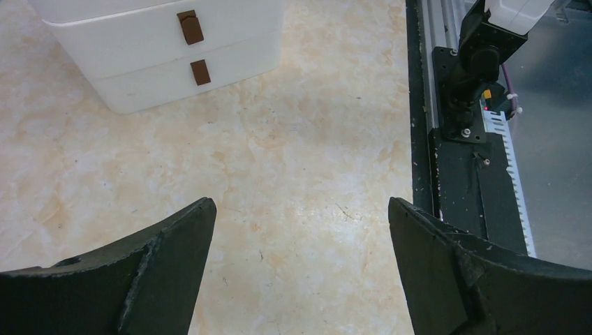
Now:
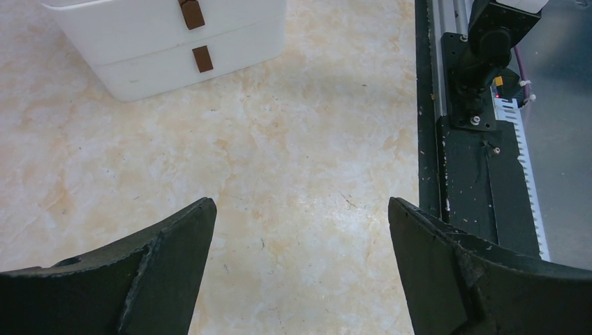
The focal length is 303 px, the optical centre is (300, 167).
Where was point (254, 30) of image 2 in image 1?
[251, 44]
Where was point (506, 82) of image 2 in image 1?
[493, 93]
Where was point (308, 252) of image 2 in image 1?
[306, 264]
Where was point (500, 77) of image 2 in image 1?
[488, 91]
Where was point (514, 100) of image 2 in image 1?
[502, 112]
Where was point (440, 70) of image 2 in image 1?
[432, 83]
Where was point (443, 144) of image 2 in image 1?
[435, 155]
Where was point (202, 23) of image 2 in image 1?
[201, 38]
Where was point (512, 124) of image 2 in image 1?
[501, 136]
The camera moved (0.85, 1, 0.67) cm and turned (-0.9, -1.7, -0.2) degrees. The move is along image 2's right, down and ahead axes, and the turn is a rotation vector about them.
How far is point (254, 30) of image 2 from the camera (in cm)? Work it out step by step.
Same point in image 1: (251, 44)
Lens distortion: small
Without the rotation = (251, 44) rotated by (0.9, 1.7, 0.2) degrees = (260, 39)
Parallax in y = 39 - 30 = 9 px, too small to triangulate
Depth ≈ 42.2 cm
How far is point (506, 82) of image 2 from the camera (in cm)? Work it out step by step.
Same point in image 1: (493, 93)
Lens distortion: small
Without the rotation = (493, 93) rotated by (0.9, 1.7, 0.2) degrees = (507, 87)
Parallax in y = 87 - 82 = 5 px, too small to triangulate
Depth ≈ 49.9 cm
